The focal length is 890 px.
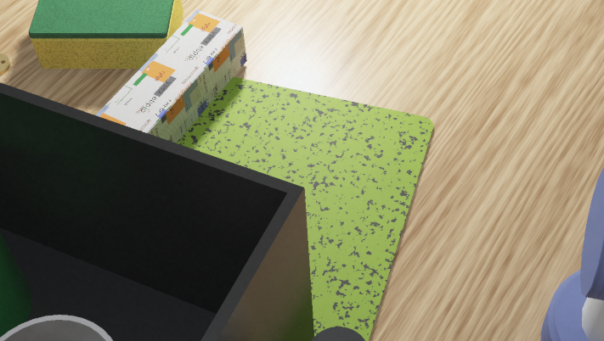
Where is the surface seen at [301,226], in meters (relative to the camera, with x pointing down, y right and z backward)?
(0.029, 0.000, -0.457)

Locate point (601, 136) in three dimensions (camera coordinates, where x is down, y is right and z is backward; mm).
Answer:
(-26, 230, -677)

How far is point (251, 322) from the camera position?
0.43 meters

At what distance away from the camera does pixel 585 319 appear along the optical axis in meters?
0.53

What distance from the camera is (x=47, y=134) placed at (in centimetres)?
50.3

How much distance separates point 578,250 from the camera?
2.014 feet

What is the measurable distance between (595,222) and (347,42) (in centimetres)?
33.1

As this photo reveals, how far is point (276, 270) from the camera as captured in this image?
44.2 centimetres

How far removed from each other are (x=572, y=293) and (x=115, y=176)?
0.29 m

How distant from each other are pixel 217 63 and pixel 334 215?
0.16 metres

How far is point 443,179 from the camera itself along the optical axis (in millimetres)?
658

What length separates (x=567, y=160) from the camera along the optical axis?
26.12 inches

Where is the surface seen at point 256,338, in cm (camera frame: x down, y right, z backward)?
(8.5, -2.3, -44.8)

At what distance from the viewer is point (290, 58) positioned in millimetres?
742

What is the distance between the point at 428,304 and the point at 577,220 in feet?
0.42

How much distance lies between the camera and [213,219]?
49.3 centimetres

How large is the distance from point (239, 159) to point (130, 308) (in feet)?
0.47
